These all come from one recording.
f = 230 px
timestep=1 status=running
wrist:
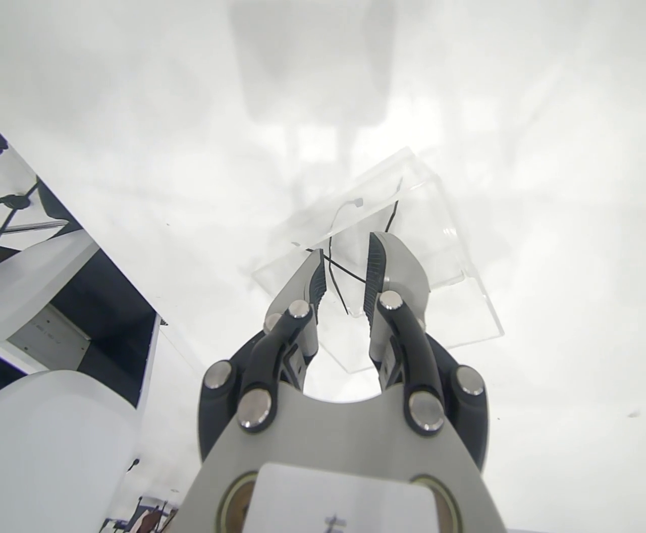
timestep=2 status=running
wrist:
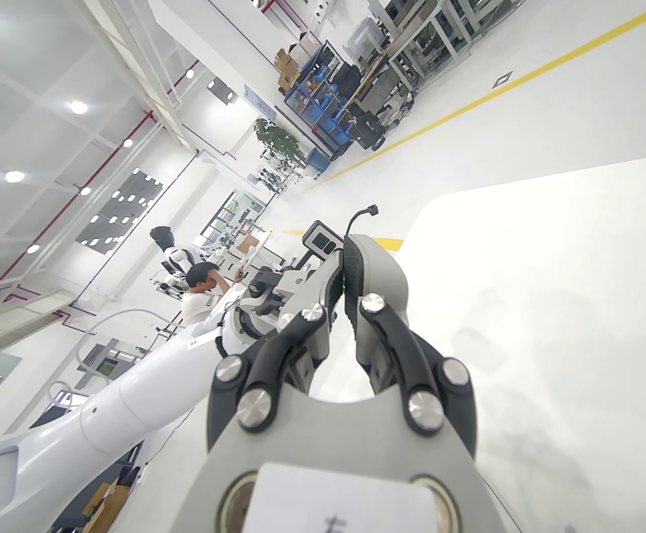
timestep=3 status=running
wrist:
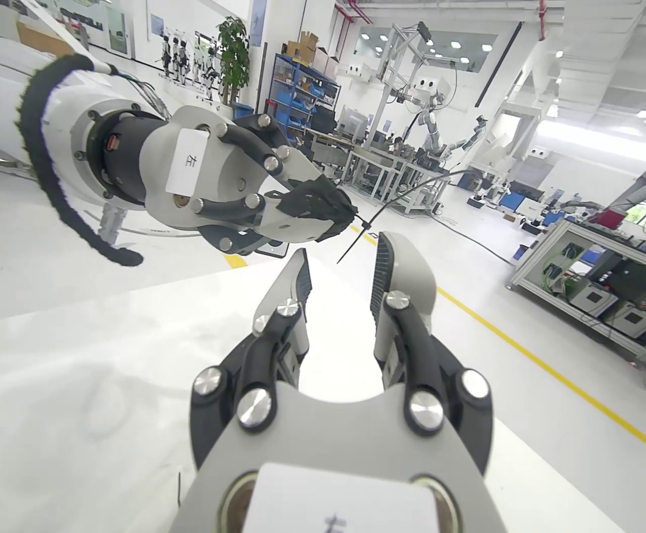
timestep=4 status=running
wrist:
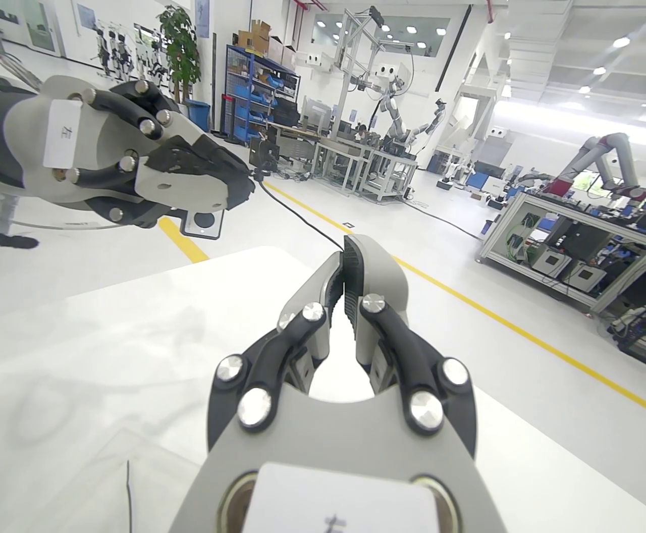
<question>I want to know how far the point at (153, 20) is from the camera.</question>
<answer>414.2 centimeters</answer>
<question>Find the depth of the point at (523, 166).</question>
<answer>524.5 centimeters</answer>
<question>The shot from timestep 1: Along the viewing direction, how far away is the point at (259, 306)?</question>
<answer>18.3 centimeters</answer>
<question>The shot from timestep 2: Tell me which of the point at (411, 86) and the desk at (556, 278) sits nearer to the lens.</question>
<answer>the desk at (556, 278)</answer>
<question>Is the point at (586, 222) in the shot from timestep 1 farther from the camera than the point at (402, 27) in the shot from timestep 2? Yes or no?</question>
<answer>no</answer>
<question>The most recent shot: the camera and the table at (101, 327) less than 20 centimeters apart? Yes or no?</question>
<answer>no</answer>
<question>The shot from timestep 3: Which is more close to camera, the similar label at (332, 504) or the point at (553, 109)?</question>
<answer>the similar label at (332, 504)</answer>
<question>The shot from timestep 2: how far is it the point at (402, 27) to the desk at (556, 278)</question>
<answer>431.0 centimeters</answer>
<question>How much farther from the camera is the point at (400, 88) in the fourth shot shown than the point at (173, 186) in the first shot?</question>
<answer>331.2 centimeters</answer>
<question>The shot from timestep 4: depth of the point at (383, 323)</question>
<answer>7.8 centimeters</answer>
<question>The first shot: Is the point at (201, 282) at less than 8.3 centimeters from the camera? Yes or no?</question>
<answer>no</answer>
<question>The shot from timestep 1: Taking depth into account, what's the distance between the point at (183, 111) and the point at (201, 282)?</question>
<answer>11.8 centimeters</answer>
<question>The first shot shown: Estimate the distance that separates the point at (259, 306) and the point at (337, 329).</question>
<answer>6.8 centimeters</answer>
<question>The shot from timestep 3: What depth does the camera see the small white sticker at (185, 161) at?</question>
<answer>13.2 centimeters</answer>
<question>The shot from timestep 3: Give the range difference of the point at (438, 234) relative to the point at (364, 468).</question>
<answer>357.7 centimeters</answer>
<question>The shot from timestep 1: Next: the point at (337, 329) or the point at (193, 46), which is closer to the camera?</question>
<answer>the point at (193, 46)</answer>
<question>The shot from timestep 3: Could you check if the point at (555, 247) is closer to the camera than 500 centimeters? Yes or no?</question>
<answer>yes</answer>
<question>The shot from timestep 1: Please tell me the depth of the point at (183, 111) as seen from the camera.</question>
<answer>11.4 centimeters</answer>
